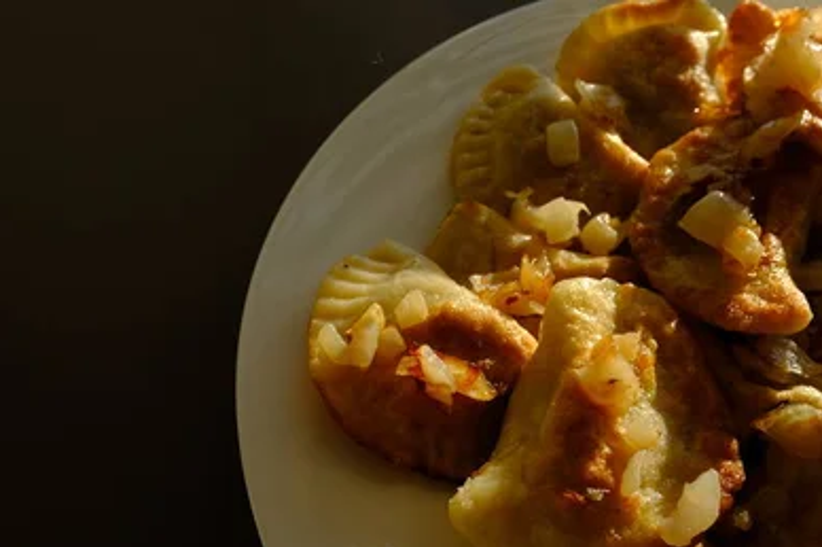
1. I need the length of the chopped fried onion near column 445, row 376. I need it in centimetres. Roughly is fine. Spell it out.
three centimetres
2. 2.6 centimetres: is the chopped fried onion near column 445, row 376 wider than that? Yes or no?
no
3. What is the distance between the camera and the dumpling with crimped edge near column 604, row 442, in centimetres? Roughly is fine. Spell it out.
forty-three centimetres
